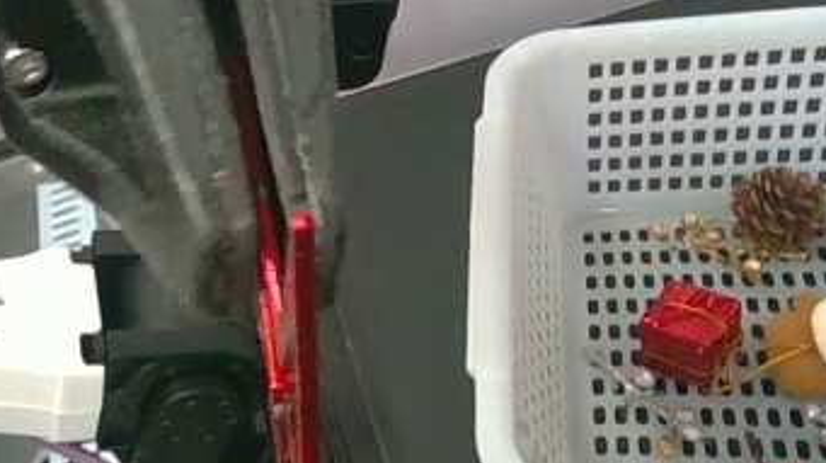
### To move the brown pine cone @ [776, 202] onto the spot where the red gift box @ [691, 328] is, which way and how far in camera left/right, up/down and forward/back? Report lengths in meters. A rough figure will do.
left 0.06 / down 0.06 / back 0.04

### Does the width of the red gift box @ [691, 328] exceed 0.08m? (Y/N)
N

